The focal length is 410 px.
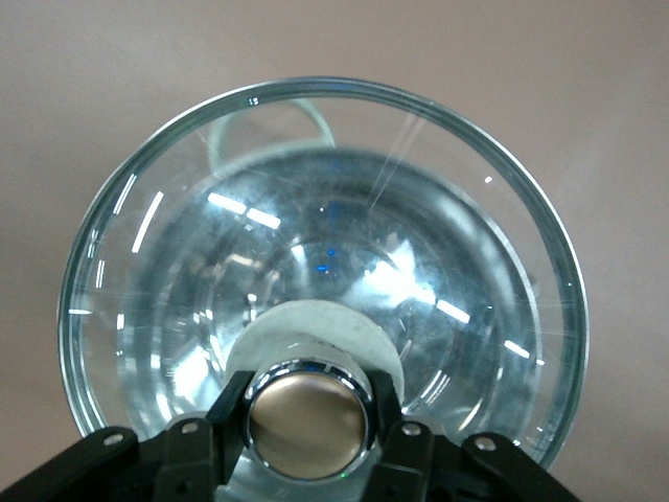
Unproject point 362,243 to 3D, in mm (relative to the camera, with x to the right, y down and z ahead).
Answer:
(14, -7, 238)

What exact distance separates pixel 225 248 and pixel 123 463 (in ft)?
0.42

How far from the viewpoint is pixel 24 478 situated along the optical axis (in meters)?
0.09

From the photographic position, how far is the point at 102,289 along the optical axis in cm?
19.0

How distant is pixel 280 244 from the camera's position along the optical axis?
231mm

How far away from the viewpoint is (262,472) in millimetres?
196

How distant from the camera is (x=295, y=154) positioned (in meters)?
0.20

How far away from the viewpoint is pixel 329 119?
0.32 meters

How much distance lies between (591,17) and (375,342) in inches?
13.97

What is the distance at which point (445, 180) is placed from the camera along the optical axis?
0.20m

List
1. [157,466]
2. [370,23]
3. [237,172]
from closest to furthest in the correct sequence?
[157,466]
[237,172]
[370,23]

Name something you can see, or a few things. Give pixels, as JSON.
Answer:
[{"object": "glass lid", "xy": [325, 263]}]

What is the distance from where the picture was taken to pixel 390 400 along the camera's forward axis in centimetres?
13.7

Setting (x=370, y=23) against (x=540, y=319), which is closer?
(x=540, y=319)

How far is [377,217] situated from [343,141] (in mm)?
114

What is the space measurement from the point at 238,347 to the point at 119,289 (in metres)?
0.08

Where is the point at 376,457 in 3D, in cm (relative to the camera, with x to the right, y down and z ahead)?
(1.6, 8.0, 16.0)

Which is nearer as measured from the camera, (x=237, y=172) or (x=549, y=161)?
(x=237, y=172)
